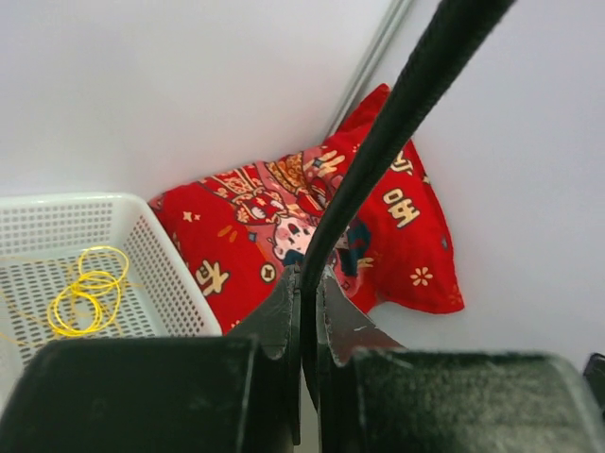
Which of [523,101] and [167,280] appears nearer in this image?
[167,280]

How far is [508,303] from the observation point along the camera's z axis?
71.6cm

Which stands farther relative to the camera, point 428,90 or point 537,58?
point 537,58

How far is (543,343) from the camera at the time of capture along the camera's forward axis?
2.238 feet

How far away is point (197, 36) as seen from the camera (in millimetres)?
571

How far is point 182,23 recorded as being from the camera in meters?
0.543

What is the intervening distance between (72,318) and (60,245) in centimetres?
14.4

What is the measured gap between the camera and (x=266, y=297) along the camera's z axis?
63.6 centimetres

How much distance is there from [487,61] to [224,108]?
50.2 centimetres

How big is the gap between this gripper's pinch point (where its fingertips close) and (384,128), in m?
0.095

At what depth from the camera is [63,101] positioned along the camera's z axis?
519 mm

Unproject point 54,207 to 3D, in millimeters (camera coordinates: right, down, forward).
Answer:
(-405, -32, 584)

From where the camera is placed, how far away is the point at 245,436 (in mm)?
35

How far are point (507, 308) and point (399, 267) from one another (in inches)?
8.68

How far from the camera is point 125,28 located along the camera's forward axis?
0.502 m

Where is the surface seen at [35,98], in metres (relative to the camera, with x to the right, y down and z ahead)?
(-0.369, -0.175, 0.495)

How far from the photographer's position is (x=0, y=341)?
1.543 feet

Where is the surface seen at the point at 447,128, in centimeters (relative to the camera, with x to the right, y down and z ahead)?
(28.6, -20.1, 75.1)

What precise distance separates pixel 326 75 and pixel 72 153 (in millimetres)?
518

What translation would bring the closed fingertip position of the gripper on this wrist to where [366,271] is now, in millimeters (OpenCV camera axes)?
(127, 77, 656)

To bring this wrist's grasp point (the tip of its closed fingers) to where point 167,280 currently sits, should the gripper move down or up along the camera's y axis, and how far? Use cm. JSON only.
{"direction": "down", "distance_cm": 6.9}

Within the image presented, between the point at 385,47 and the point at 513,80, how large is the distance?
0.283m

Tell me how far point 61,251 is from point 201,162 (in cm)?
29.8

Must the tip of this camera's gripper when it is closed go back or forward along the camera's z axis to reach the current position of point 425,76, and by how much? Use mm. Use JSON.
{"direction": "back", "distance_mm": 98}

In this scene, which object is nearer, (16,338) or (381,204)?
(16,338)

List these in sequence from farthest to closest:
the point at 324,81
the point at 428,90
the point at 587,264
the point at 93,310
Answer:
the point at 324,81, the point at 587,264, the point at 93,310, the point at 428,90

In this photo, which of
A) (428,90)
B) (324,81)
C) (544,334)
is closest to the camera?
(428,90)
